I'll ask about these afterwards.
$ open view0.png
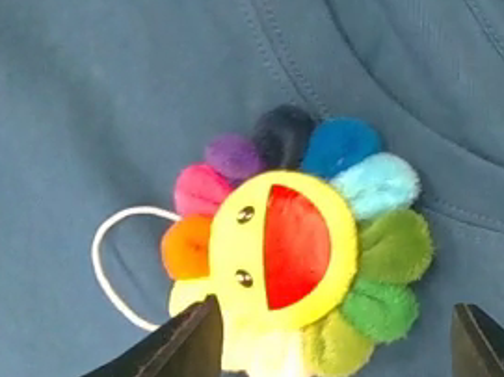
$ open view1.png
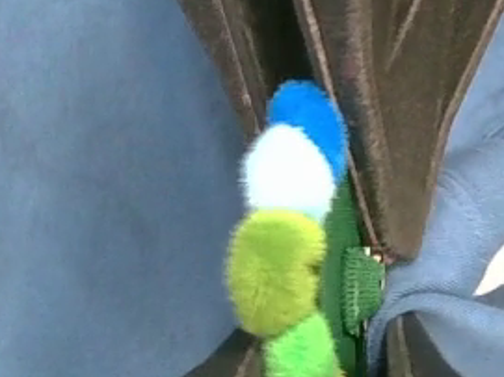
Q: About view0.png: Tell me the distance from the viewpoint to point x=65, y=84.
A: 21.6 centimeters
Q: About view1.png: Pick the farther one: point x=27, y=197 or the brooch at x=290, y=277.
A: Point x=27, y=197
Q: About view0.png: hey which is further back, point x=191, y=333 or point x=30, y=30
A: Point x=30, y=30
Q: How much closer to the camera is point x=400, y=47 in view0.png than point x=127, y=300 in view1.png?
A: 2.8 centimeters
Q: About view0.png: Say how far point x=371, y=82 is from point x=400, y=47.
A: 1.2 centimeters
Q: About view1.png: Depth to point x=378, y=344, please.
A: 13.8 centimeters
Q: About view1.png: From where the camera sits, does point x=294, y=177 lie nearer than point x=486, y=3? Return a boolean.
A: True
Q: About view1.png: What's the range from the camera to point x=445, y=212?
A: 19.6 centimeters
